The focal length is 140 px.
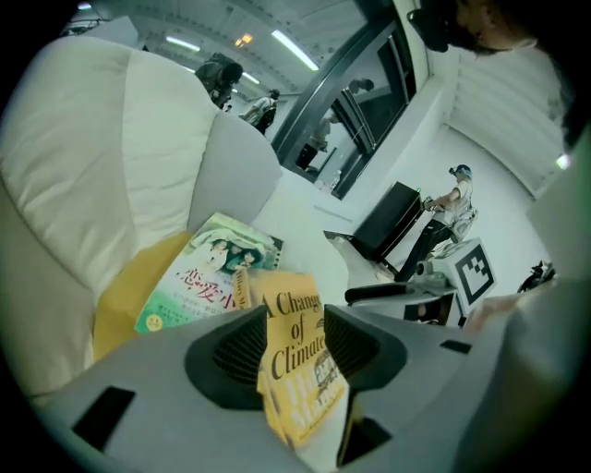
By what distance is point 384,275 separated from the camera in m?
1.558

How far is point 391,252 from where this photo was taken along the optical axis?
1859mm

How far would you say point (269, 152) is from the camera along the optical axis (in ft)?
1.190

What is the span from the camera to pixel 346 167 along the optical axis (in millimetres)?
1374

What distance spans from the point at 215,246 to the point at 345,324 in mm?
242

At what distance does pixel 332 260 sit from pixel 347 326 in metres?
0.350

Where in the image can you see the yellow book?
(294, 388)

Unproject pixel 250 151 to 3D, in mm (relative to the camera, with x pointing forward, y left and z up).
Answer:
(317, 114, 226)

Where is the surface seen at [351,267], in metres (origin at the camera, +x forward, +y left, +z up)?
(1.176, -0.511, -0.260)

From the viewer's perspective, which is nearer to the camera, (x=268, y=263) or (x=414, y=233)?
(x=268, y=263)

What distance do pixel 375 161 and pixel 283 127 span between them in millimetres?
995

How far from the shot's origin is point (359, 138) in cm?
101.5

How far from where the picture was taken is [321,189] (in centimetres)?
98.7

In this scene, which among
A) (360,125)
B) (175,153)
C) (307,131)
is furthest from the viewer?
(360,125)

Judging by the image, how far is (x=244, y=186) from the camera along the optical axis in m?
0.322

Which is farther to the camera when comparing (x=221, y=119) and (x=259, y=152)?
(x=259, y=152)

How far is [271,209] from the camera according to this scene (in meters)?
0.373

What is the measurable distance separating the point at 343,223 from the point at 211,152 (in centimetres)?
130.5
